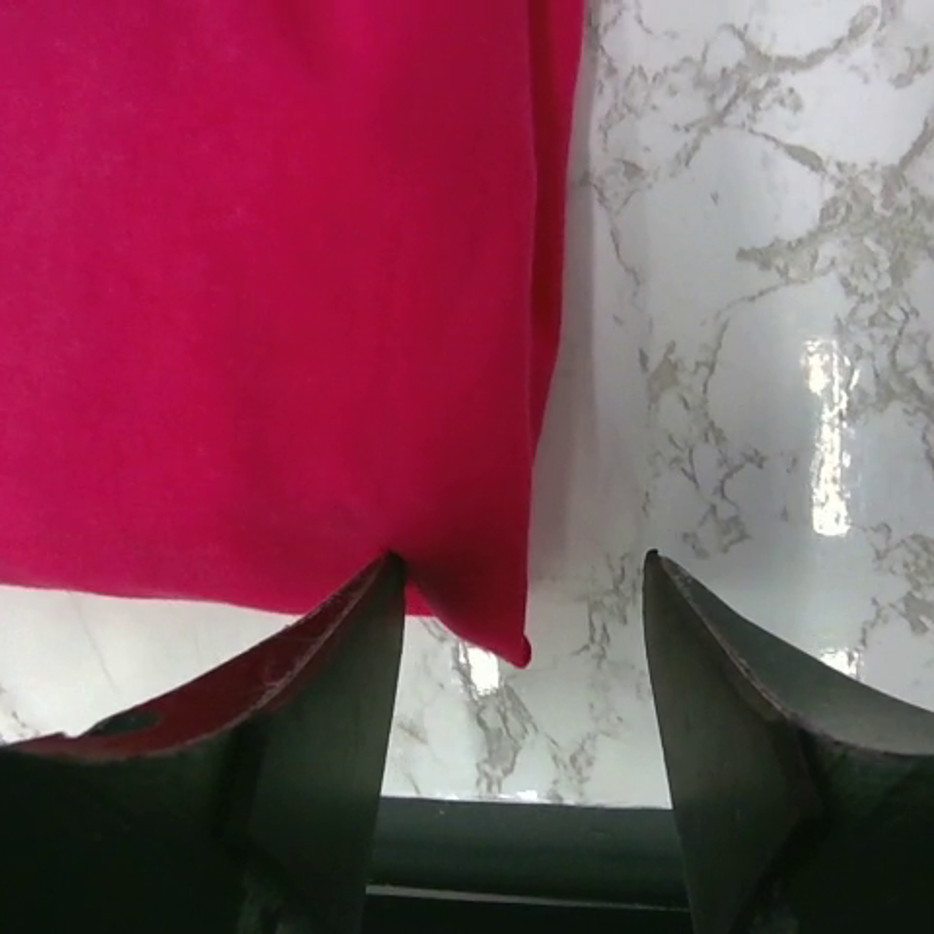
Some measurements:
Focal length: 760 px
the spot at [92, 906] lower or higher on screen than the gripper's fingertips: lower
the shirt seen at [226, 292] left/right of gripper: left
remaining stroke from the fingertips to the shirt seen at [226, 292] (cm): 4.4
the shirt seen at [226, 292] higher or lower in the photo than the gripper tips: higher
